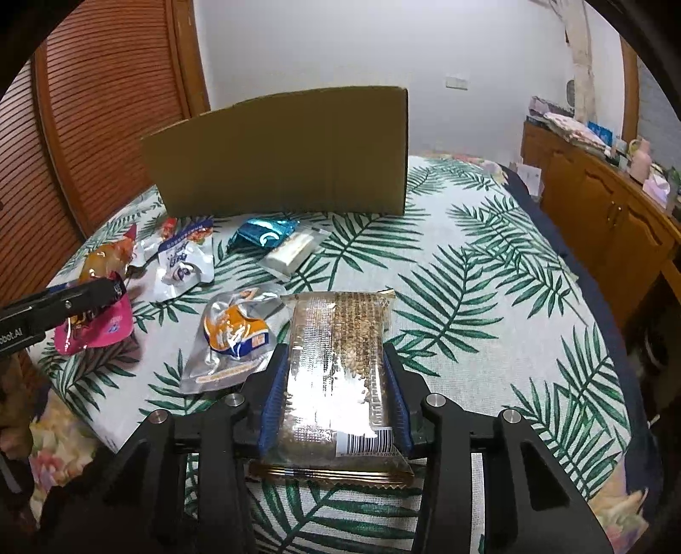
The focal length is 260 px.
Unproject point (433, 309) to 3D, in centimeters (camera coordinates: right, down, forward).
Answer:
(6.4, 1.7, 16.1)

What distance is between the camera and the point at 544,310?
0.146m

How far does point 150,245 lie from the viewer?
0.769ft

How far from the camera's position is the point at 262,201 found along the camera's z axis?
0.266 meters

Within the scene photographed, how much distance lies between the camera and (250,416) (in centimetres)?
7.2

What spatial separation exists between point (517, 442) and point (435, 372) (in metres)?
0.077

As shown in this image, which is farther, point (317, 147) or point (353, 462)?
point (317, 147)

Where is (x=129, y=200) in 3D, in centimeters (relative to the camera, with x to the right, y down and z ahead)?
(-76.1, -30.5, 72.2)

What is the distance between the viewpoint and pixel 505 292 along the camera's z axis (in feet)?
0.535

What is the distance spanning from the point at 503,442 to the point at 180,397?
0.157 m

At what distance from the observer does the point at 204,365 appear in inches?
5.38

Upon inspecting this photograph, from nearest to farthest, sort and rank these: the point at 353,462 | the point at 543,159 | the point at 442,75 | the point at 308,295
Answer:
the point at 353,462, the point at 308,295, the point at 543,159, the point at 442,75

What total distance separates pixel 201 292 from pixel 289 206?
0.129m

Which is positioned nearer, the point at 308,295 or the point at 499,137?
the point at 308,295

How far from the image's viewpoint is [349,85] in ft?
4.974

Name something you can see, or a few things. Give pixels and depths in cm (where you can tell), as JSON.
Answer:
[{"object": "slatted wooden door", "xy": [106, 98]}, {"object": "leaf-print cover", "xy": [489, 277], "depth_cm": 17.6}, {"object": "clear brown grain-bar packet", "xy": [340, 366]}]

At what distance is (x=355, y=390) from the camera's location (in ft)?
0.317

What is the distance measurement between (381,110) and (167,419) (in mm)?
235
